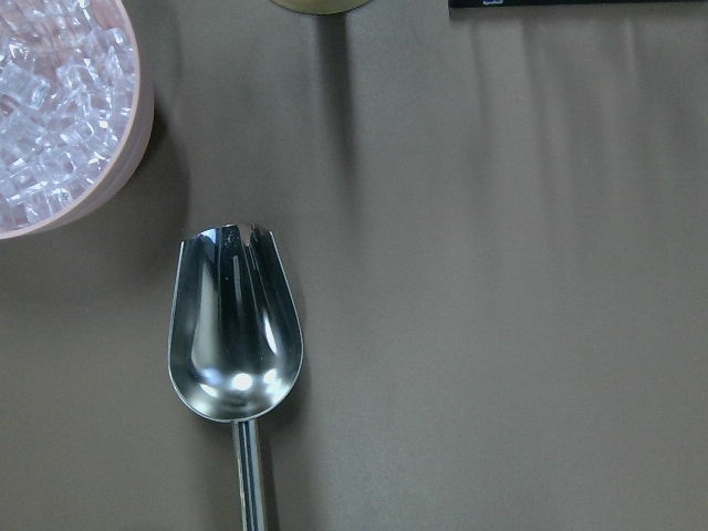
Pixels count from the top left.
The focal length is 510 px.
Relative to the camera, the spot at (572,247) sits at a depth of 407 mm.
The spot at (65,489) has a depth from the camera of 402 mm.
Seen from the camera, the spot at (668,509) lies at a depth of 400 mm.
The distance separating the spot at (65,489) and the spot at (678,445) is roughly 485 mm.
The estimated distance from the spot at (52,410) to the spot at (572,247) is 433 mm.
Along the camera's viewing axis, the spot at (678,445) is 402 mm out.
